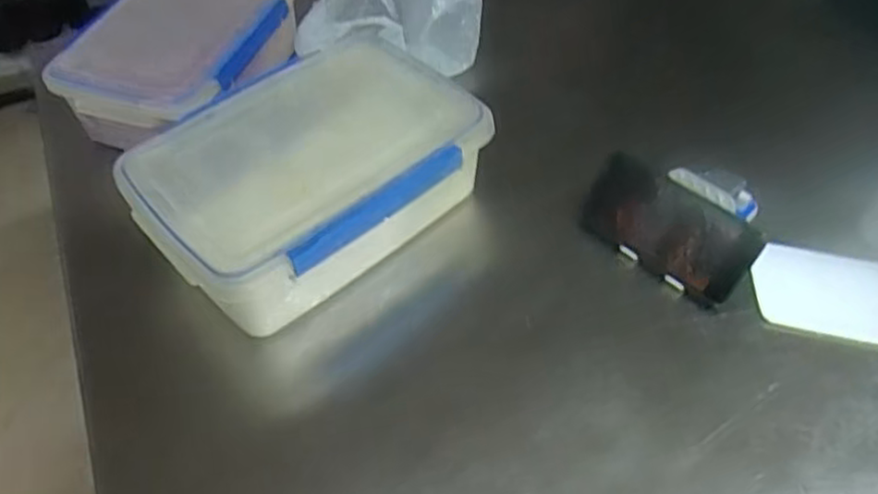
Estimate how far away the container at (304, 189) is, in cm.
66.4
